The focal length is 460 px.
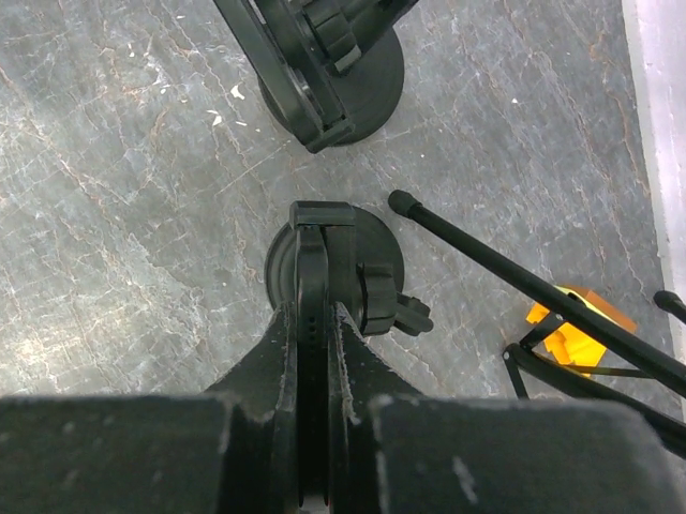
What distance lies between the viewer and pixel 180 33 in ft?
1.065

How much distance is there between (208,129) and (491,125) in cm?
23.3

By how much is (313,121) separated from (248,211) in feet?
0.730

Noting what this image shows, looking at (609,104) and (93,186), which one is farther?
(609,104)

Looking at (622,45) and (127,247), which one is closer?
(127,247)

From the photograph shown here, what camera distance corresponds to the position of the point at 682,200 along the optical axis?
0.458 metres

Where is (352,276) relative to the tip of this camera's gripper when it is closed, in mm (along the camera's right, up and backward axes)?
(12, 10, -22)

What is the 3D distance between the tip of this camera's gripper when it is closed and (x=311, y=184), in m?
0.226

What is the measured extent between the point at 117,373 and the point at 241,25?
11.65 inches

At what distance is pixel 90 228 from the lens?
32.2 cm

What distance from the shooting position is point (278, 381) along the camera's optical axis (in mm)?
83

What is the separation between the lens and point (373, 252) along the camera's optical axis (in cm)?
36.0

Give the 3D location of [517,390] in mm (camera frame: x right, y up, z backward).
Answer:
(143, -110, -387)

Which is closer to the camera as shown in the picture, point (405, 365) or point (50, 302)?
point (50, 302)

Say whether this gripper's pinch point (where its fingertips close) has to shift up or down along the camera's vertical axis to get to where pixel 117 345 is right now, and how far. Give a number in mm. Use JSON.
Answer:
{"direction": "down", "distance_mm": 49}

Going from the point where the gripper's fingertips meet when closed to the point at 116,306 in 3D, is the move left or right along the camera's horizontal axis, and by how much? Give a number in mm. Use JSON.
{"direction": "left", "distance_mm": 158}

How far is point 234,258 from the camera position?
352 mm

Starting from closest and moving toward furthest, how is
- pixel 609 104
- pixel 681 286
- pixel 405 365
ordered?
pixel 405 365 < pixel 609 104 < pixel 681 286

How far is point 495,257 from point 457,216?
0.345 ft

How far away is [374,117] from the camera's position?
356 millimetres

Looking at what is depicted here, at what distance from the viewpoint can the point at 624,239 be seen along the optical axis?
44.9 cm

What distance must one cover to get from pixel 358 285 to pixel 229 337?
21.0 cm

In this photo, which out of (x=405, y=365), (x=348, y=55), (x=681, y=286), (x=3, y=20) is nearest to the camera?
(x=348, y=55)

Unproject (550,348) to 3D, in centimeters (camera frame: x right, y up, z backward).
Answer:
(18.5, -8.2, -42.2)

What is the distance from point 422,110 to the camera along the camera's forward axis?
380mm

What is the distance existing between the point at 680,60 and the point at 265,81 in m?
0.449

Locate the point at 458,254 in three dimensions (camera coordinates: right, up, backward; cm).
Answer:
(9.8, 0.2, -40.3)
